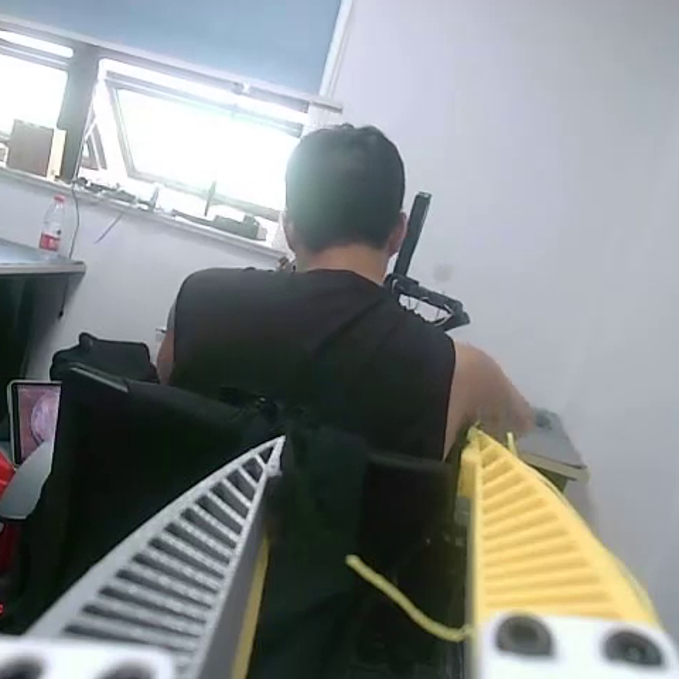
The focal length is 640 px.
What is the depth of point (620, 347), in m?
2.03
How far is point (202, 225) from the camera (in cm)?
259.0
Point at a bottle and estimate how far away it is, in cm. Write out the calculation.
Position in the image: (51, 236)
Endpoints: (48, 249), (60, 195)
Span in the image = √((60 − 48)² + (249 − 195)²) = 55 px
Actual span ≈ 22.6 cm
Depth = focal length × actual span / span in the image = 640 × 22.6 / 55 = 263.0 cm
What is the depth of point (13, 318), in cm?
257.4
